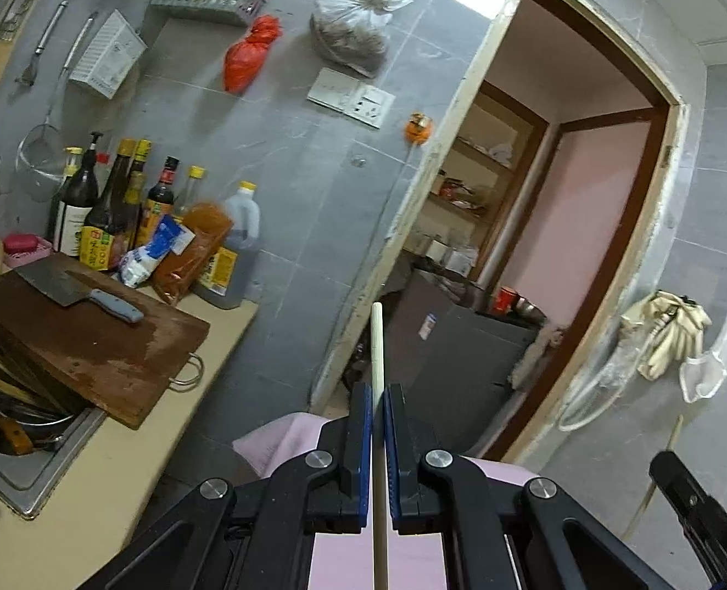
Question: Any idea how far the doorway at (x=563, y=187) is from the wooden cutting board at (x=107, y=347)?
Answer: 1944 mm

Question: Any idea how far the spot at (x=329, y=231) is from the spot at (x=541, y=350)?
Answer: 994 mm

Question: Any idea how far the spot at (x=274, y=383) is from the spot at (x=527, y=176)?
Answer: 1884 mm

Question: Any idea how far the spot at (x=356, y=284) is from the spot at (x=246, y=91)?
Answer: 504 mm

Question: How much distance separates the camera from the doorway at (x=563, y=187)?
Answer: 1526 mm

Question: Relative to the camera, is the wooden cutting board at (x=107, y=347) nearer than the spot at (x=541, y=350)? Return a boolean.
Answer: true

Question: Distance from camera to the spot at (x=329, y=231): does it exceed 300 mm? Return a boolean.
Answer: true

